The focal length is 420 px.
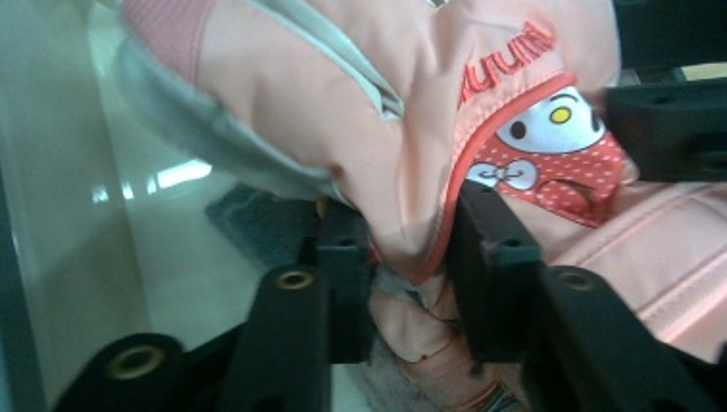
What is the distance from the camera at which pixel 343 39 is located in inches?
3.07

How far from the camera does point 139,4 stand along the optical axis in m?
0.072

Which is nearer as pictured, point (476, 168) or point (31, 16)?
point (476, 168)

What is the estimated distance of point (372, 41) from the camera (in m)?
0.079

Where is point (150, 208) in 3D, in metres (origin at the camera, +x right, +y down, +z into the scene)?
(-0.083, 0.001, 0.163)

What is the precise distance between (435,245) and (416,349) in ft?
0.085

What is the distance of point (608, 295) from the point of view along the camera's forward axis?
0.062 metres

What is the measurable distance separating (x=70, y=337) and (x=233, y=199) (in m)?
0.080

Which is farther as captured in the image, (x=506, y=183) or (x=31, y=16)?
(x=31, y=16)

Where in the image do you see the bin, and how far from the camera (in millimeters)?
[39, 164], 107 millimeters

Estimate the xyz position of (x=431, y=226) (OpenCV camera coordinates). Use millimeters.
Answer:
(14, 4, 83)

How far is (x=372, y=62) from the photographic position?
0.080 meters

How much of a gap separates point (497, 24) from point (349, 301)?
62 mm

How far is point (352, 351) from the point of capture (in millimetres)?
76

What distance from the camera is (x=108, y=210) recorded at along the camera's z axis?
0.492ft

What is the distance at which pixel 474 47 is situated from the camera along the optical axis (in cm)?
8.1

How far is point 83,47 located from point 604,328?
0.196 m
